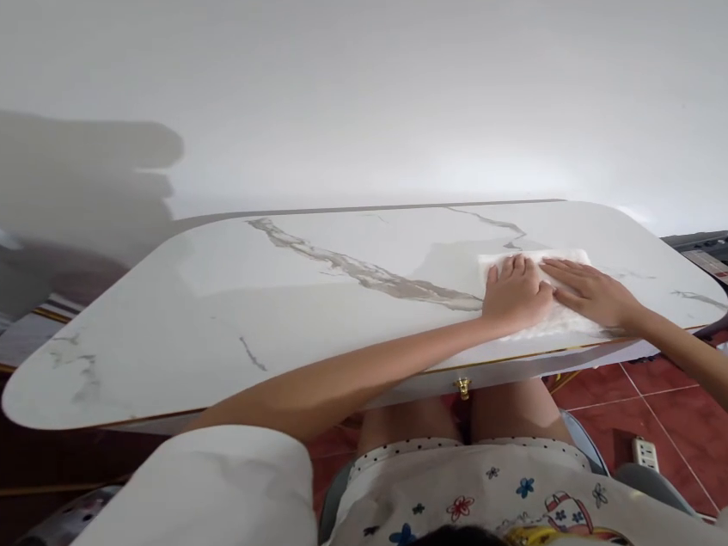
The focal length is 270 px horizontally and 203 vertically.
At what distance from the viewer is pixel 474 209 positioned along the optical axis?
524mm

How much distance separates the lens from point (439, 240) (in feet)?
1.533

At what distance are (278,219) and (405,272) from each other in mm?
311

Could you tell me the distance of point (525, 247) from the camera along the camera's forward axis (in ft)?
1.336

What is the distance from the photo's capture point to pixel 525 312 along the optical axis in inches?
10.04

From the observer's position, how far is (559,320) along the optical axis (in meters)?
0.267

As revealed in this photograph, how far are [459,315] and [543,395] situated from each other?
0.353 meters

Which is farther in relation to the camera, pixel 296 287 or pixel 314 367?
pixel 296 287

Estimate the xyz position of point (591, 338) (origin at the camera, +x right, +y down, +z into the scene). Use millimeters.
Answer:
(252, 107, 255)

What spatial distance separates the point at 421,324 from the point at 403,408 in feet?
0.898

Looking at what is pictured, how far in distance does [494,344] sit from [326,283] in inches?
9.95

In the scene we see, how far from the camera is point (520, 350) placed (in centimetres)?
28.1

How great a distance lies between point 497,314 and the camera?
0.872 ft

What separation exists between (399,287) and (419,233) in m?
0.162

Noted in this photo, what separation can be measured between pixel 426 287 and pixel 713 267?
32.03 inches

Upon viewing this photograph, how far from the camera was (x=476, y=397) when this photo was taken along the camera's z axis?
0.544 m

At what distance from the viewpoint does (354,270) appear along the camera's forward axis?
0.449 meters

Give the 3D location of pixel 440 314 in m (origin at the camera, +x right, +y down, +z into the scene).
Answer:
(0.090, 0.069, 0.343)

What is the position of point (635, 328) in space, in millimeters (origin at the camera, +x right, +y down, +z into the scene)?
(279, 86, 216)
